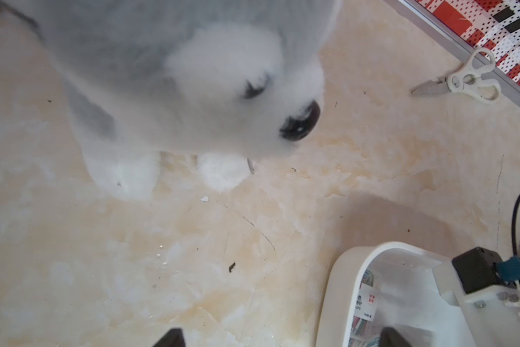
Operator: Considering the black nose and the white storage box at (429, 322), which is farther from the gripper's fingertip position?
Robot: The white storage box
Operator: which way does the white plush dog need to move to get to the black nose? left or right?
Robot: Right
Operator: compared to the black nose, is the white plush dog farther from or closer to the camera?
Robot: Closer
Operator: Which vertical direction in the image is the white plush dog from the white storage box at (429, 322)? Answer up or down.
Robot: Up
